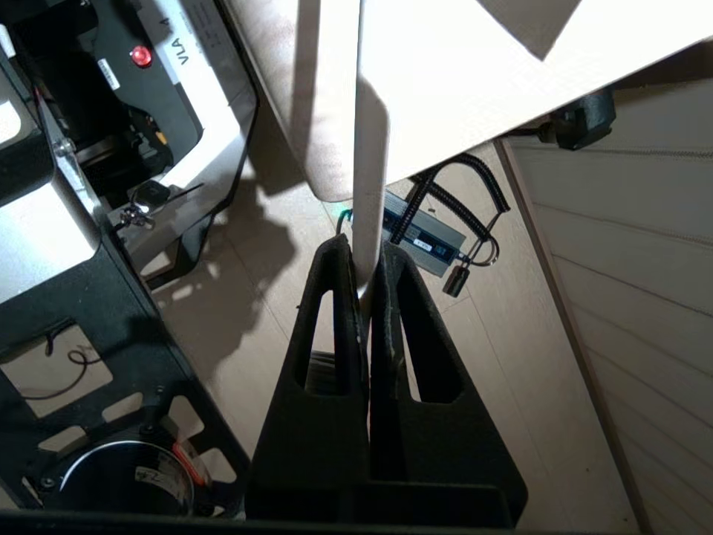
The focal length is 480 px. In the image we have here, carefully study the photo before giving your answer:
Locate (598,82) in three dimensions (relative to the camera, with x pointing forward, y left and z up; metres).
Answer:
(0.226, -0.109, 0.084)

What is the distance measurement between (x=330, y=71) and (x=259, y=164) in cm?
69.5

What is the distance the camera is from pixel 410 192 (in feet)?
3.179

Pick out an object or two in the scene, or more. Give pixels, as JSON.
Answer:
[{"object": "slim white toothbrush", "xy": [372, 149]}]

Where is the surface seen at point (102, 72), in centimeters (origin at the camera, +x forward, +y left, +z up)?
(63.3, 34.9, 26.9)

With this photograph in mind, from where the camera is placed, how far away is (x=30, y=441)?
302 mm

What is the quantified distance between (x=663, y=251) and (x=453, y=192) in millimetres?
406

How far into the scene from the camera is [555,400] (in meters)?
1.162

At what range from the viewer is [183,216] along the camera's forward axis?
66.6 cm

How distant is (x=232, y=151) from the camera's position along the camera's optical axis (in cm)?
64.9

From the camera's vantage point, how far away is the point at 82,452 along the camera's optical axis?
11.81 inches

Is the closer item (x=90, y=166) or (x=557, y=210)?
(x=90, y=166)

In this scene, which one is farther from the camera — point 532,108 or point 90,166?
point 90,166

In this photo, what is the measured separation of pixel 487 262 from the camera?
1048mm

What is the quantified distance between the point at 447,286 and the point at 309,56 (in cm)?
87.5

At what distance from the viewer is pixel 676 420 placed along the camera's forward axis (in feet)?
2.964

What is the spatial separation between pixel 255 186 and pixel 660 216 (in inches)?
24.75
